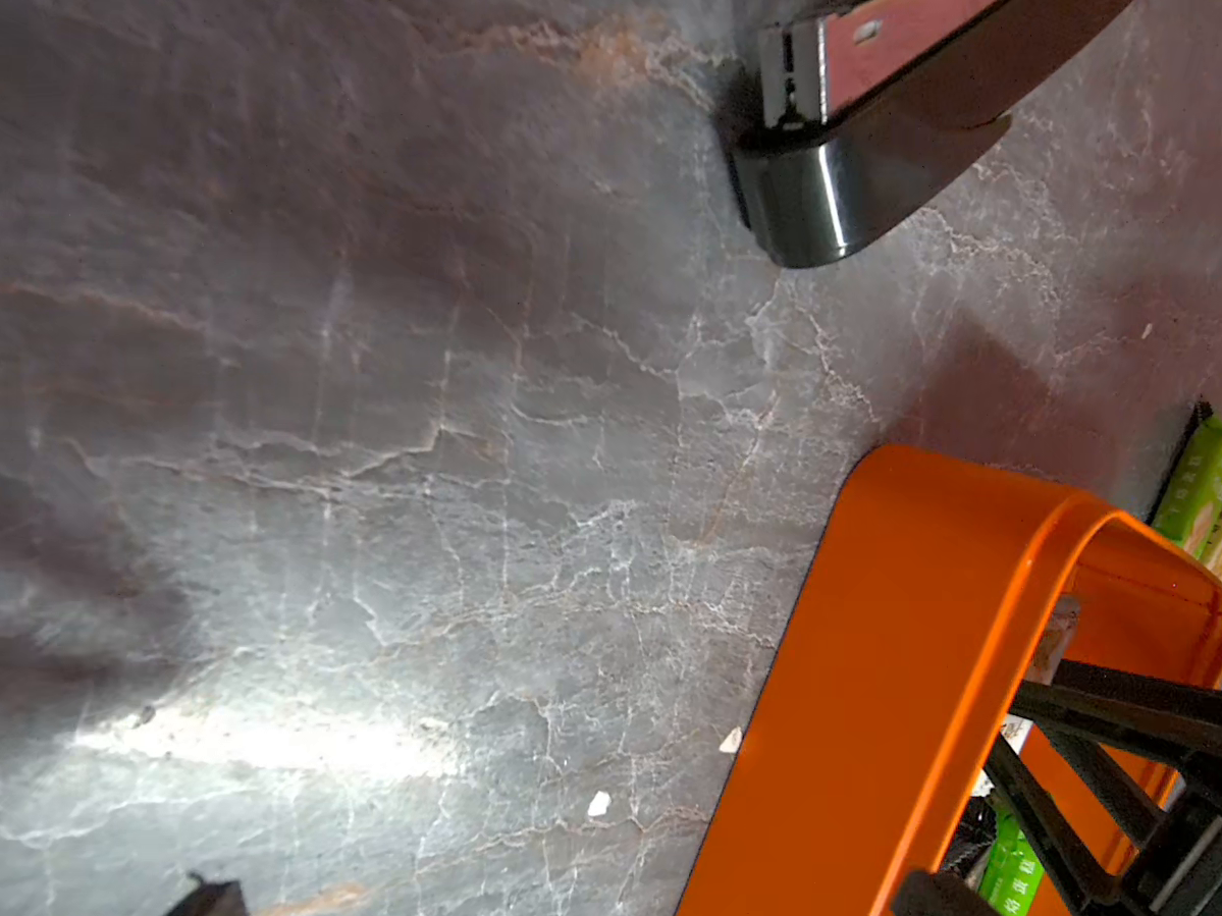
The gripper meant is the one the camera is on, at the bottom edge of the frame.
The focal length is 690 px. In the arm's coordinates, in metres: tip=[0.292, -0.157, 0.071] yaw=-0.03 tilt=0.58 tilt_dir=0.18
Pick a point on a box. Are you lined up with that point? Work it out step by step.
Box: at (874, 658)
Going straight down, the gripper lands at: (416, 690)
Error right in the picture ≈ 0.114 m
Error up in the picture ≈ -0.016 m, after correcting for the viewing angle (in raw pixels, the point is above the landing spot)
Picture right, in the arm's axes = (cos(yaw), sin(yaw)) = (cos(-0.03), sin(-0.03)) = (1.000, -0.030)
Picture up, in the arm's axes = (-sin(yaw), cos(yaw)) = (0.030, 1.000)
Move = error right · picture right + error up · picture up = 0.114 · (1.000, -0.030) + (-0.016) · (0.030, 1.000) = (0.114, -0.019) m
Goal = tip + move = (0.292, -0.157) + (0.114, -0.019) = (0.406, -0.176) m
Length of the move = √(0.114² + (-0.019)²) = 0.116 m
Lined up (within 0.02 m)? 0.116 ≥ 0.02, so no
